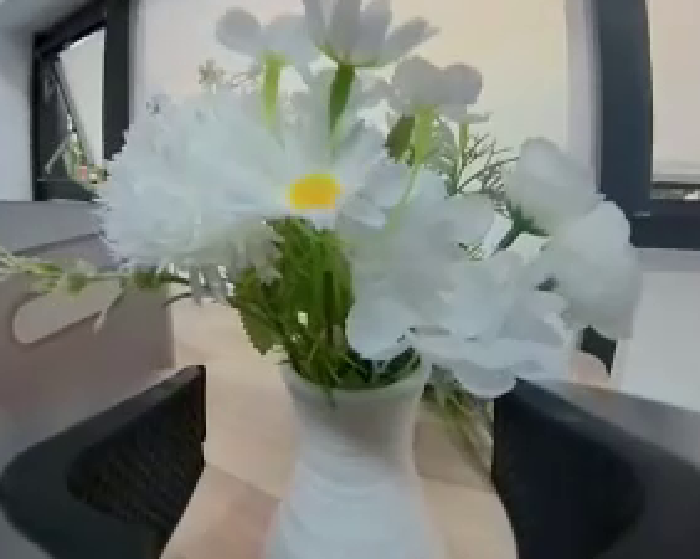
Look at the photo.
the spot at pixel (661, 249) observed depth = 68.4cm
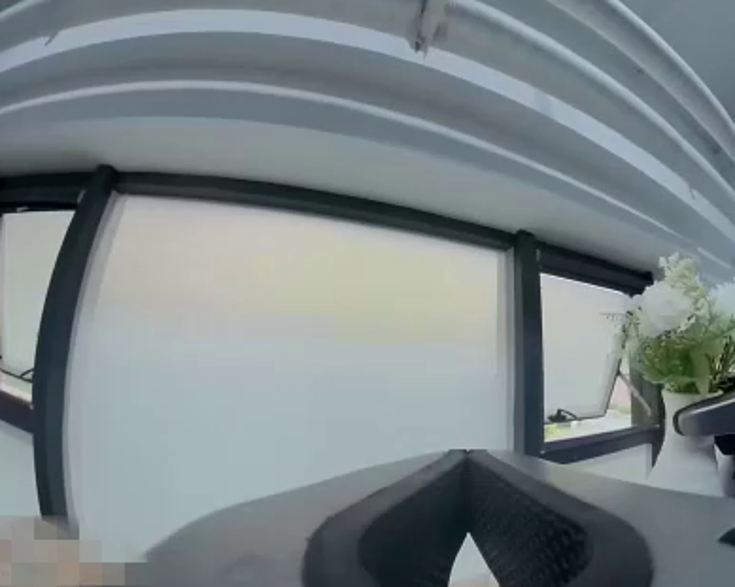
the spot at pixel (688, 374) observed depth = 13.5cm
